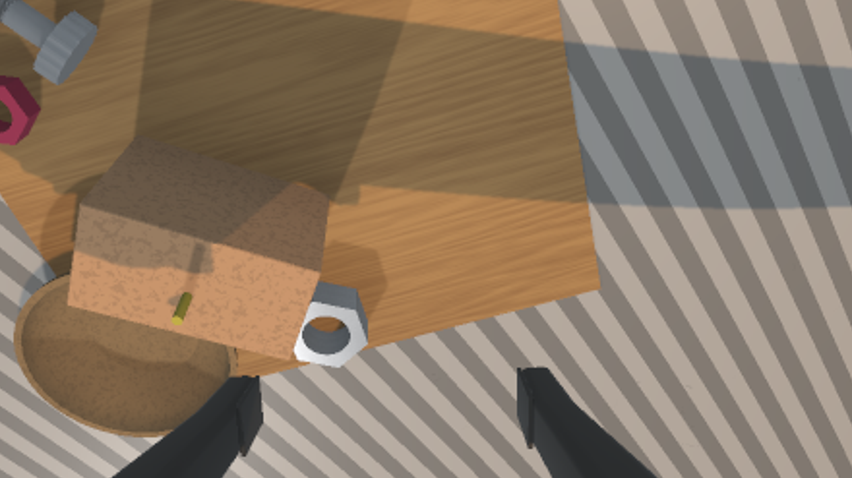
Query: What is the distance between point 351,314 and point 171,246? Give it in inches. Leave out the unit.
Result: 4.3
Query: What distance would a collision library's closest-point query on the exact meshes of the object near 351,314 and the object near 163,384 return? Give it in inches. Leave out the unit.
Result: 1.0
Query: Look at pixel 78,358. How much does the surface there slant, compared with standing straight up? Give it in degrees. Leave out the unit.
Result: 53
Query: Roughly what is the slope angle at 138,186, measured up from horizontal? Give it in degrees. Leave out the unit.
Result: 90
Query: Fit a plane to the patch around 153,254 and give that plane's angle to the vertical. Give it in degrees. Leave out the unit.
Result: 90
